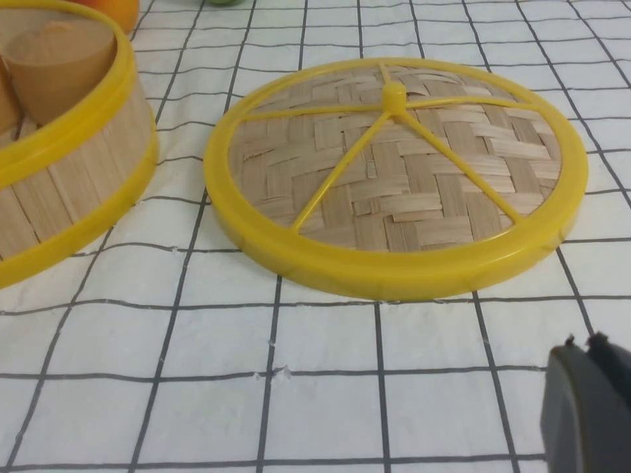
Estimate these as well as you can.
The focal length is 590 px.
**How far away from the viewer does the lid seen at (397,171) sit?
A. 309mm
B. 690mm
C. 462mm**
A. 309mm

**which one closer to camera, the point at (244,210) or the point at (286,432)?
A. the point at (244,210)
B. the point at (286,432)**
B. the point at (286,432)

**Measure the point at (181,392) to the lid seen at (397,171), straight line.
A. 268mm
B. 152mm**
B. 152mm

